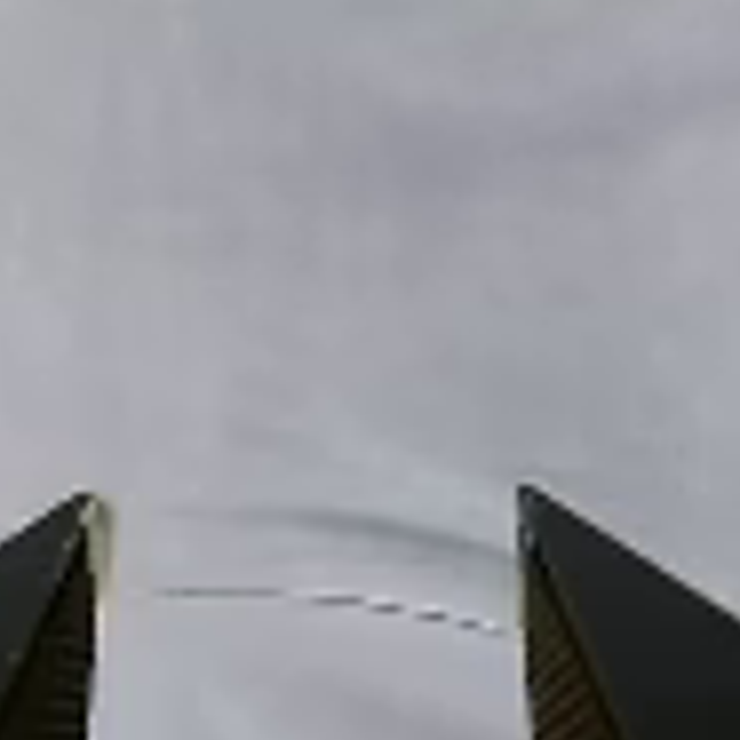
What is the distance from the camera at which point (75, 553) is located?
0.150 meters

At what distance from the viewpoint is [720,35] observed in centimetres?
25.5

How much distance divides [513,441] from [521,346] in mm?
16

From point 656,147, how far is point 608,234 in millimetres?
16

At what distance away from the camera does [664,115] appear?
0.263 m

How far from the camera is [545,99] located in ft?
0.884

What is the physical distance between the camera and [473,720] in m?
0.317

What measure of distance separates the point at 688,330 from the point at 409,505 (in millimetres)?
58

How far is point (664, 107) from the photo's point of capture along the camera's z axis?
262 millimetres

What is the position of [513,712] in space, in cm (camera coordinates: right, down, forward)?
(2.4, 5.7, 31.3)

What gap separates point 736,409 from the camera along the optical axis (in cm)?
27.6

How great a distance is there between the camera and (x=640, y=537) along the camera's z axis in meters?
0.290

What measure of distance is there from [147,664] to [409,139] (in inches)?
4.66

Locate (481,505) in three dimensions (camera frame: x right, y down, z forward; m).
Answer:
(0.018, 0.022, 0.300)

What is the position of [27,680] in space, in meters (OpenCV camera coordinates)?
(-0.025, 0.023, 0.135)

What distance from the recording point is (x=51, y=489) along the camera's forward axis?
0.335 metres

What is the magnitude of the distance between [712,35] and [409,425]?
0.082 meters

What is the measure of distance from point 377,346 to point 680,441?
50 mm
